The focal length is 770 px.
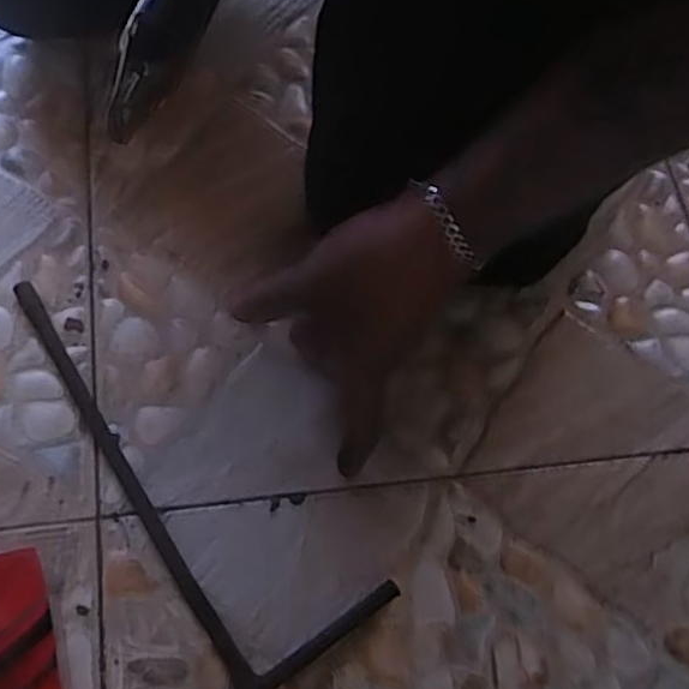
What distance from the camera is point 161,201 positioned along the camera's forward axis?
19.90 inches

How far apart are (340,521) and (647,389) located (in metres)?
0.200

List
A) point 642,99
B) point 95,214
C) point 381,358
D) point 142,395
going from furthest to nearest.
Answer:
point 95,214, point 142,395, point 381,358, point 642,99

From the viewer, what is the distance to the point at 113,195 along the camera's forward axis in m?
0.499

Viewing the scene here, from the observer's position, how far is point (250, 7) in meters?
0.578

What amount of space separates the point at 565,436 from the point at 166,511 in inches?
9.20

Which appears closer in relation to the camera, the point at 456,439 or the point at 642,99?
the point at 642,99

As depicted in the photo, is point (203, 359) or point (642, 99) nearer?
point (642, 99)

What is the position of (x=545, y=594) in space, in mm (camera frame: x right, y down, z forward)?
(108, 135, 417)

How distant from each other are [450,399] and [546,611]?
127 mm

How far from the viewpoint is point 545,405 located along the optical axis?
462 mm

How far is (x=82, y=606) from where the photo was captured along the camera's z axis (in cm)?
39.6

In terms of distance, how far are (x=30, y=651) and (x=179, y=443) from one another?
0.131 metres

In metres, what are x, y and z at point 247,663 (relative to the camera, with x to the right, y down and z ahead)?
(-0.050, 0.164, 0.390)

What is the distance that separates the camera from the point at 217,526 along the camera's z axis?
419 mm

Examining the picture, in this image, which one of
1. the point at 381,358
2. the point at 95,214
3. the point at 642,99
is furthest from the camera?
the point at 95,214

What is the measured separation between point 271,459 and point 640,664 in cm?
22.3

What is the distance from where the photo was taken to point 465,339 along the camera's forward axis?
480 millimetres

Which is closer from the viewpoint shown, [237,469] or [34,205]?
[237,469]

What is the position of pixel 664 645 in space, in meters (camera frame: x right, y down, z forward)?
(0.168, 0.159, 0.413)

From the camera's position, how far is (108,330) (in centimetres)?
46.0

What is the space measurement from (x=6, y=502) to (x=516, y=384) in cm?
30.3

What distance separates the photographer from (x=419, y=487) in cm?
44.0
